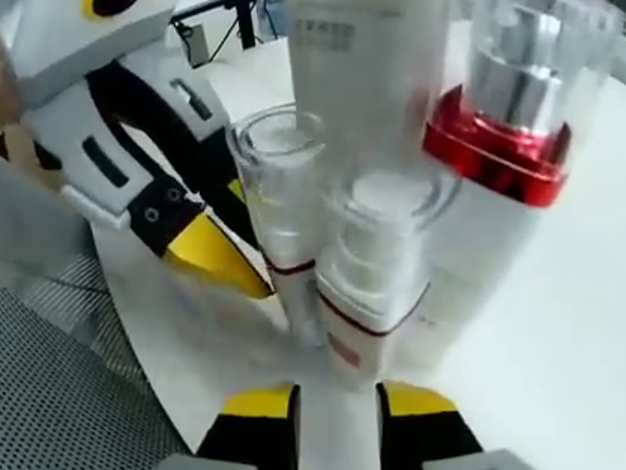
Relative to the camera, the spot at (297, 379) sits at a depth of 15.1 centimetres.
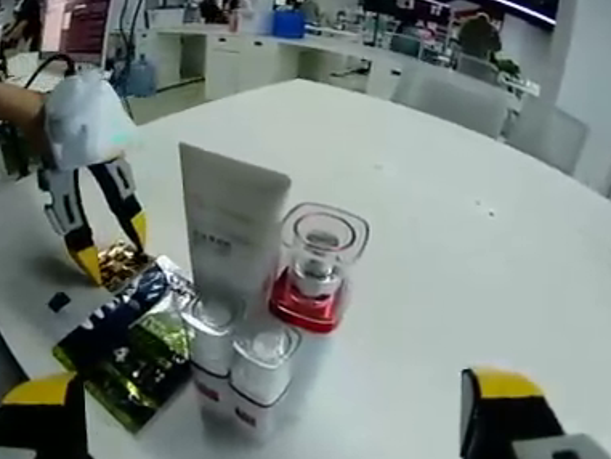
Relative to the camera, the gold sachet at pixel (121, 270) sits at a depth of 31.7 centimetres.
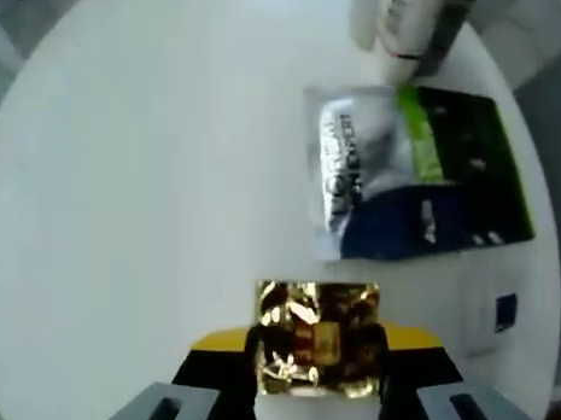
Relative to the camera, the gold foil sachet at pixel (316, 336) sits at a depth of 11.7 centimetres.
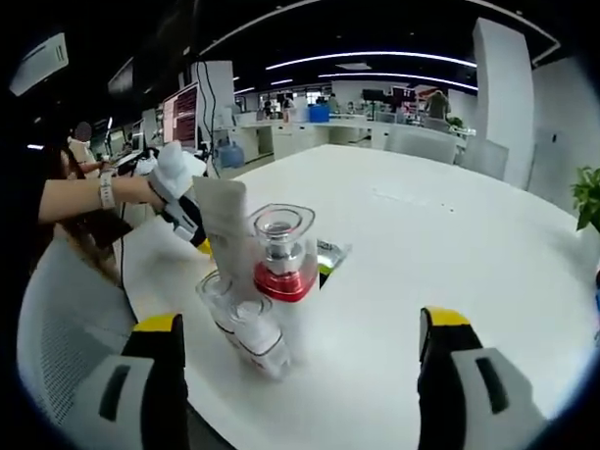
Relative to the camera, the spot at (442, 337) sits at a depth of 6.3 centimetres.
